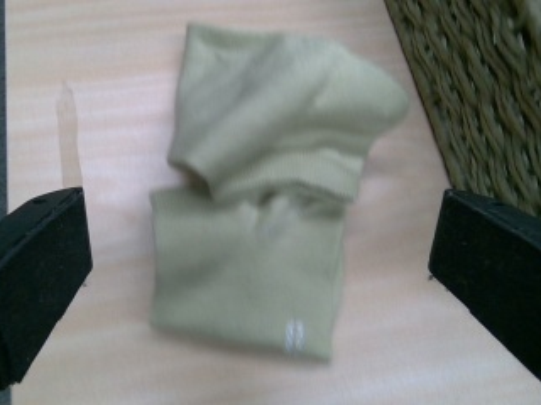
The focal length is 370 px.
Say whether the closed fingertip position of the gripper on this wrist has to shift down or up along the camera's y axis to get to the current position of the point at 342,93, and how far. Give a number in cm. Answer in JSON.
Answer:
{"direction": "up", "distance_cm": 5.4}

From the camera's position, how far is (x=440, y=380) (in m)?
0.175

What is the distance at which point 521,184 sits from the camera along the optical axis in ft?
0.535

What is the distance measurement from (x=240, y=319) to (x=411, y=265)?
0.289 ft

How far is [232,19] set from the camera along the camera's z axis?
0.695 ft

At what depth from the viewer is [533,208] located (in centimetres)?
16.0

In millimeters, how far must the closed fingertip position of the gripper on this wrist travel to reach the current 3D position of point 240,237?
69

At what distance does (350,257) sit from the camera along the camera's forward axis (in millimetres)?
184

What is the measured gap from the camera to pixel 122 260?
166mm

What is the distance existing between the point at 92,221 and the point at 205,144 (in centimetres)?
6.6

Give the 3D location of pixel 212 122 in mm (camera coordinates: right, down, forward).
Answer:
(-30, -41, 186)

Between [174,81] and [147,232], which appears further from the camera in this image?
[174,81]

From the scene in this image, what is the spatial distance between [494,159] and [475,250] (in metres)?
0.107

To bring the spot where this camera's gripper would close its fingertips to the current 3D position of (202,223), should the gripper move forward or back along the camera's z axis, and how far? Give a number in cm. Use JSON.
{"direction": "forward", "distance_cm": 6.5}

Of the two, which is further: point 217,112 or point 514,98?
point 217,112

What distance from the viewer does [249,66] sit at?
201 mm

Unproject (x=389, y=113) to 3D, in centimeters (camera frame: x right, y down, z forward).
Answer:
(5.8, -4.4, 18.8)

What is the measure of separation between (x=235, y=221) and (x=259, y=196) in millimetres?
18

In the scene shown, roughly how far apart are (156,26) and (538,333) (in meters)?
0.214

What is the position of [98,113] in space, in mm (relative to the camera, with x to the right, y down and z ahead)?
(-90, -47, 184)

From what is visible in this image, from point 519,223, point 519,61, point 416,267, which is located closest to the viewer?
point 519,223

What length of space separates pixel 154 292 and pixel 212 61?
12.8 centimetres

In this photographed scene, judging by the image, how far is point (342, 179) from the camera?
0.195 meters

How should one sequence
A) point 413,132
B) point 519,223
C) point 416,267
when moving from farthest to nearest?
point 413,132
point 416,267
point 519,223

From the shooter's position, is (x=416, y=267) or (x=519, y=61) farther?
(x=416, y=267)

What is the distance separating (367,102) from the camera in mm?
182

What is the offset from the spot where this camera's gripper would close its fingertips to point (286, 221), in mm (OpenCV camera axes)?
(9, 8, 72)
